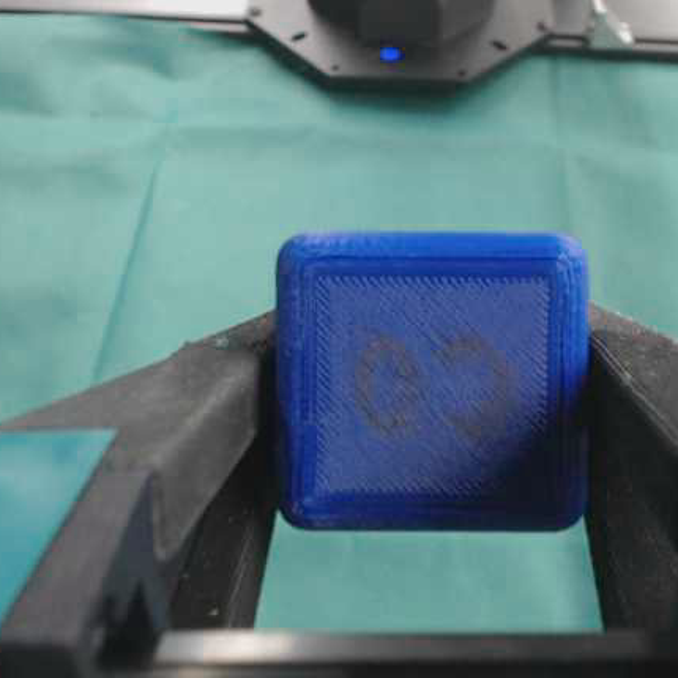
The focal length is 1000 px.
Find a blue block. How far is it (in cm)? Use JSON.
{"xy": [432, 369], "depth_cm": 13.8}
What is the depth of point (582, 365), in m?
0.138
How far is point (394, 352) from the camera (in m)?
0.138
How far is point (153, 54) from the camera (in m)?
0.628
